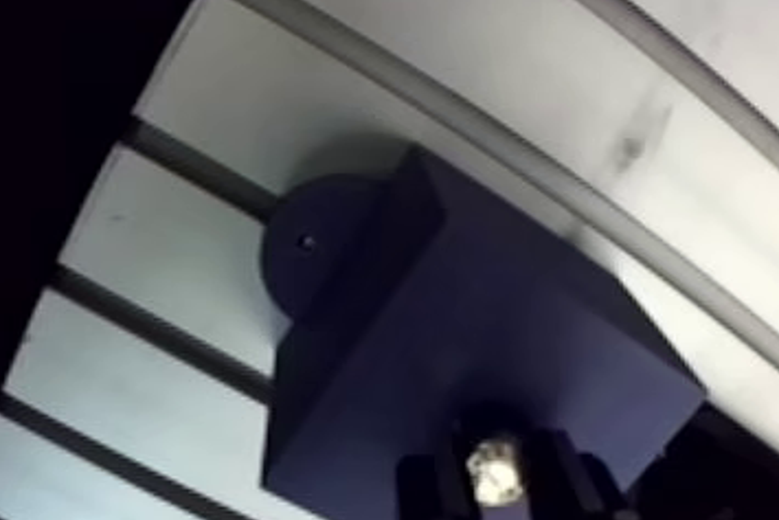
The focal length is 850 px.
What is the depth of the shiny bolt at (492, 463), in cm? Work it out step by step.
Actual span ≈ 1.4 cm
Opposite edges: (487, 439), (502, 505)
Span in pixels = √((502 - 487)² + (505 - 439)²) = 68 px
Depth = focal length · actual span / span in pixels = 850 · 1.4 / 68 = 17.5 cm
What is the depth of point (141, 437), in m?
0.264
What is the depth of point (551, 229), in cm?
23.4
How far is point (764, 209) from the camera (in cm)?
23.1
